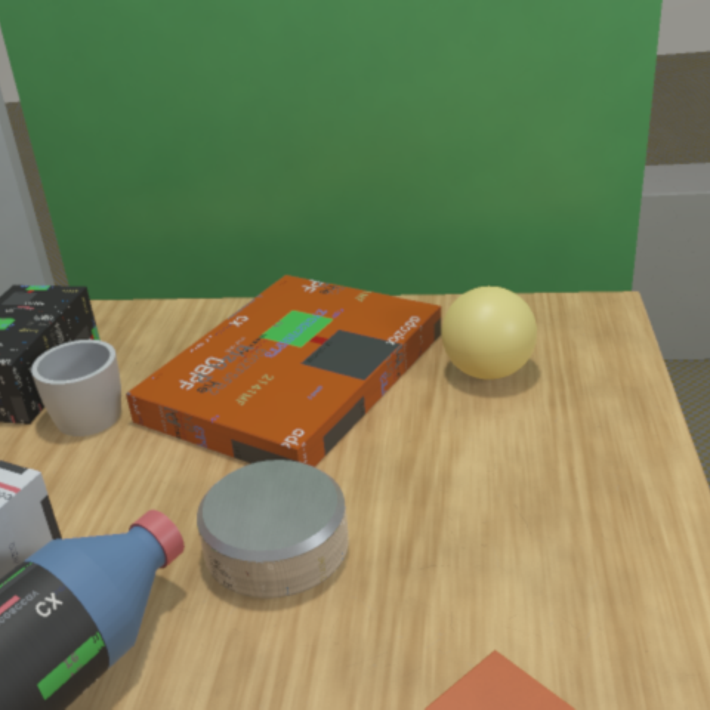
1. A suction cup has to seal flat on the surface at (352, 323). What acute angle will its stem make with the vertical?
0°.
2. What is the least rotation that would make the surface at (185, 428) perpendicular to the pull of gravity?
90°.
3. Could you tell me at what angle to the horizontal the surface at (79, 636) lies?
64°.
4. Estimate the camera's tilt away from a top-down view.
59°.
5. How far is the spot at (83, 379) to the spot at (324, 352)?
0.175 m.
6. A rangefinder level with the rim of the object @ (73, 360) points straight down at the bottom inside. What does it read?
0.047 m.
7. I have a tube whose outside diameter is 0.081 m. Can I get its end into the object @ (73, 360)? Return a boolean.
False
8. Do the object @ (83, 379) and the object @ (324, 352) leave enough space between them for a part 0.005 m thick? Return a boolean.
True
